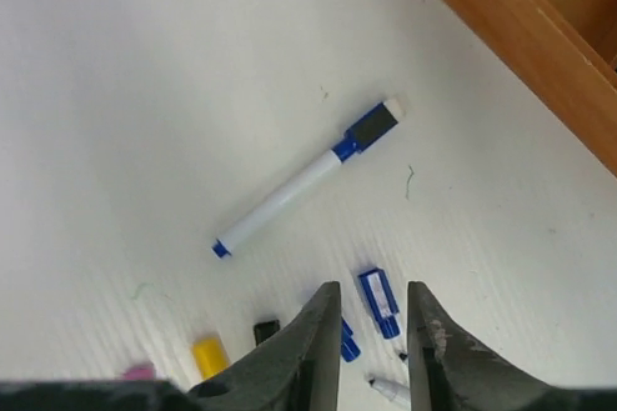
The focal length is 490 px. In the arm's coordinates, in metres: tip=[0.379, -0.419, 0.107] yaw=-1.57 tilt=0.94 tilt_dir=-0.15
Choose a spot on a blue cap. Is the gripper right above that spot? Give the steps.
Blue cap: pixel (377, 291)
Where the gripper would land: (337, 277)
Gap right in the picture: about 0.019 m
Gap up in the picture: about -0.007 m
Picture right, in the arm's axes = (cos(yaw), sin(yaw)) = (cos(-1.57), sin(-1.57)) = (0.001, -1.000)
Picture up, in the arm's axes = (-sin(yaw), cos(yaw)) = (1.000, 0.001)
Move = gap right * picture right + gap up * picture up = 0.019 * (0.001, -1.000) + (-0.007) * (1.000, 0.001) = (-0.007, -0.019) m
New position = tip + move = (0.379, -0.419) + (-0.007, -0.019) = (0.372, -0.438) m
Length of the move = sqrt((-0.007)^2 + (-0.019)^2) = 0.02025 m
Lined up (within 0.02 m)? 0.02025 >= 0.02, so no
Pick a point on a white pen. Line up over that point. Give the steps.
White pen: pixel (396, 392)
Where the gripper would land: (337, 277)
Gap right in the picture: about 0.028 m
Gap up in the picture: about -0.056 m
Picture right, in the arm's axes = (cos(yaw), sin(yaw)) = (cos(-1.57), sin(-1.57)) = (0.001, -1.000)
Picture up, in the arm's axes = (-sin(yaw), cos(yaw)) = (1.000, 0.001)
Move = gap right * picture right + gap up * picture up = 0.028 * (0.001, -1.000) + (-0.056) * (1.000, 0.001) = (-0.056, -0.028) m
New position = tip + move = (0.379, -0.419) + (-0.056, -0.028) = (0.323, -0.447) m
Length of the move = sqrt((-0.056)^2 + (-0.028)^2) = 0.063 m
Already lined up (within 0.02 m)? 0.063 >= 0.02, so no
